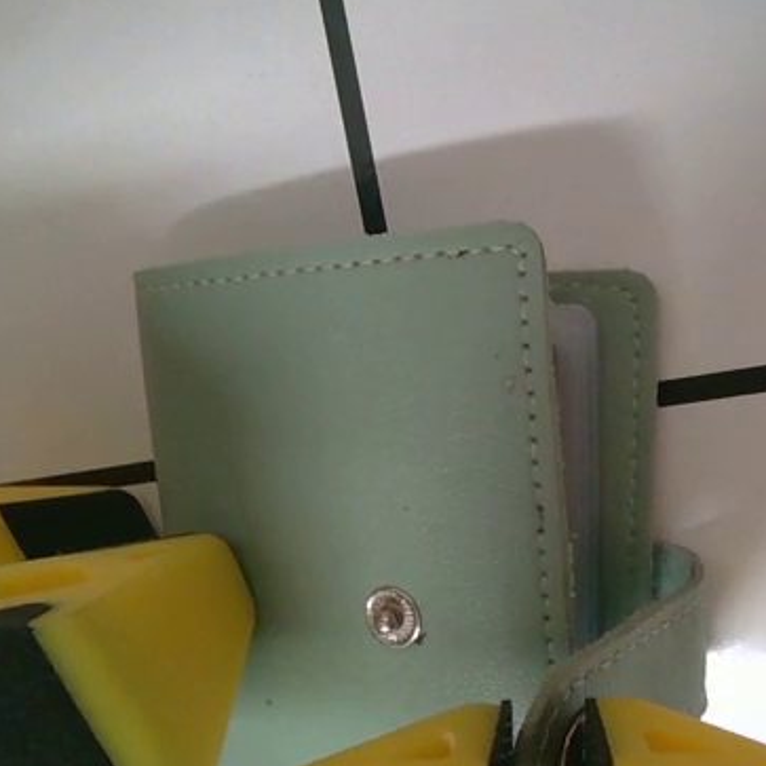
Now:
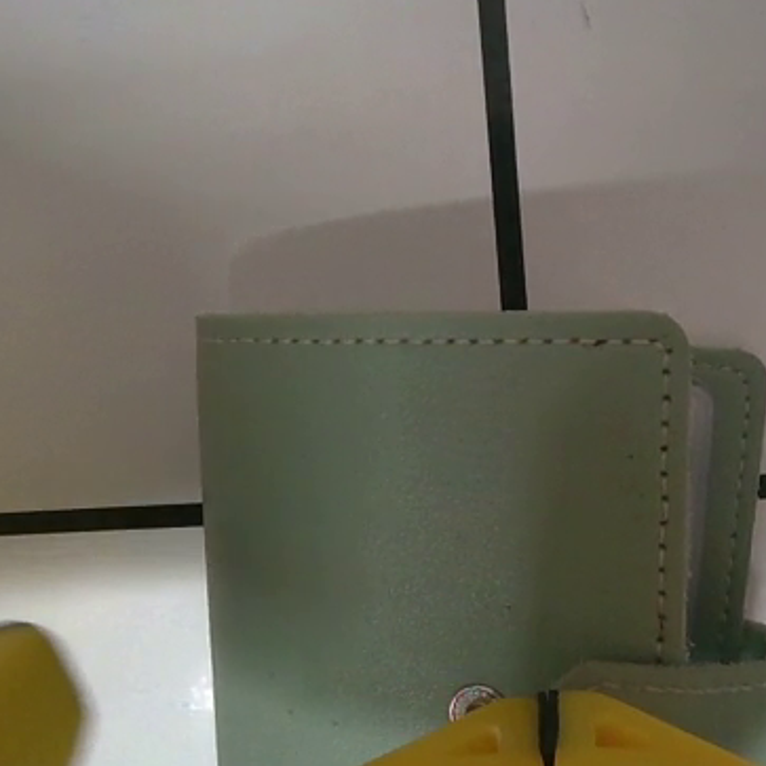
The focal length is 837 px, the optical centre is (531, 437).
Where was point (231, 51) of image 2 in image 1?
[124, 56]
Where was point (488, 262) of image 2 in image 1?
[352, 211]
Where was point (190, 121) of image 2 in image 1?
[100, 122]
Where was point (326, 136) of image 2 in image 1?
[205, 117]
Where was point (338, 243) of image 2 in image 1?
[227, 212]
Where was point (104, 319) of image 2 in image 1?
[55, 305]
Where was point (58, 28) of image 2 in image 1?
out of view
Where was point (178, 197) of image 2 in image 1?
[98, 190]
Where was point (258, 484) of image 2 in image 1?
[156, 428]
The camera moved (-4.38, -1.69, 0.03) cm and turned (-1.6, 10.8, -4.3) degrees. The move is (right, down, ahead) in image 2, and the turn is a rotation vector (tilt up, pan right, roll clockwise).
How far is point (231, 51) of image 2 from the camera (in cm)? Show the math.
In image 1: (124, 56)
Lens distortion: small
Without the rotation = (124, 56) rotated by (1.6, -10.8, 4.3) degrees = (-65, -60)
Shift in x = -65 - 231 = -296 px
Pixels from centre = -65 - 531 = -596 px
Depth = (focal length * move right - pixels from centre * move ahead) / shift = (837 * (-4.38) - (-596) * 0.03) / (-296) = (-3666.06 - (-17.88)) / (-296) = -3648.18 / (-296) = 12.3 cm
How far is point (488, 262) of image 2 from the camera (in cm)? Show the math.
In image 1: (352, 211)
Lens distortion: small
Without the rotation = (352, 211) rotated by (1.6, -10.8, 4.3) degrees = (196, 151)
Shift in x = 196 - 488 = -292 px
Pixels from centre = 196 - 531 = -335 px
Depth = (focal length * move right - pixels from centre * move ahead) / shift = (837 * (-4.38) - (-335) * 0.03) / (-292) = (-3666.06 - (-10.05)) / (-292) = -3656.01 / (-292) = 12.5 cm
